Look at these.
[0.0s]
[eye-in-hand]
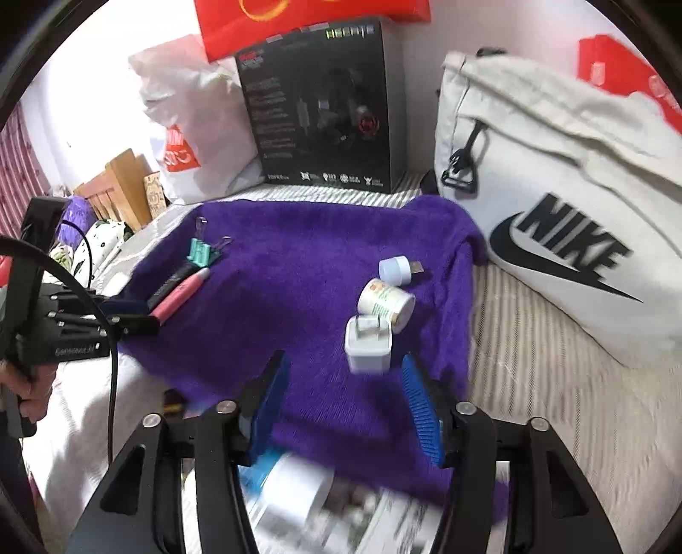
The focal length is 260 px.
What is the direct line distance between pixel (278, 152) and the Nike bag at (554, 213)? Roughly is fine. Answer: Looks like 35cm.
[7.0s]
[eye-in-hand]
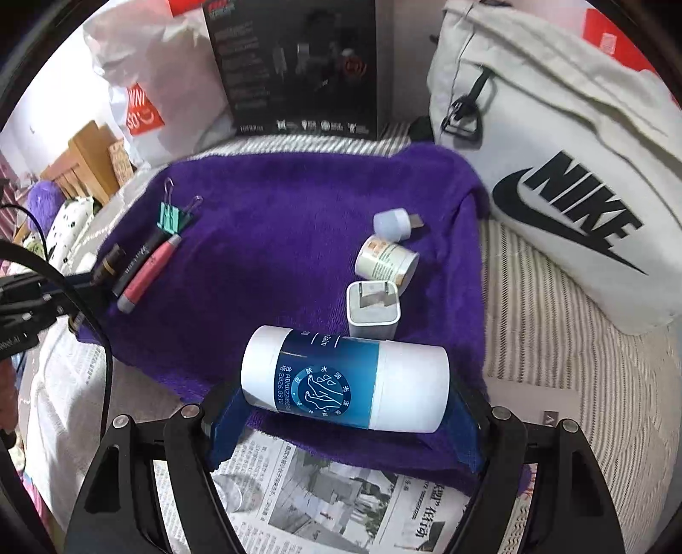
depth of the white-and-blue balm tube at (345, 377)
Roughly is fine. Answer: Estimated at 8cm.
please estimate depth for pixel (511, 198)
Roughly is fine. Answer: Around 16cm.
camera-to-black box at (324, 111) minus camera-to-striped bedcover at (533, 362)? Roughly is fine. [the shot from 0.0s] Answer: by 11cm
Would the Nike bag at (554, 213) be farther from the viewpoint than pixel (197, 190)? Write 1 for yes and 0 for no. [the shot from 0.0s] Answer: 0
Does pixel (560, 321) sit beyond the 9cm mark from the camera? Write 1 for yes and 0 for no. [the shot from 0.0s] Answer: 1
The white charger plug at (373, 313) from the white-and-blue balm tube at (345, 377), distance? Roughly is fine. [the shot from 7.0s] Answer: Roughly 5cm.
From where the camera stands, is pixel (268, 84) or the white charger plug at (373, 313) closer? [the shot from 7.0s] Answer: I'd say the white charger plug at (373, 313).
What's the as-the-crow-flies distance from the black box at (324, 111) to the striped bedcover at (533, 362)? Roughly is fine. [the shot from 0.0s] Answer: The distance is about 34cm.
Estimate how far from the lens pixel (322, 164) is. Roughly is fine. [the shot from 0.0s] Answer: 33cm from the camera.
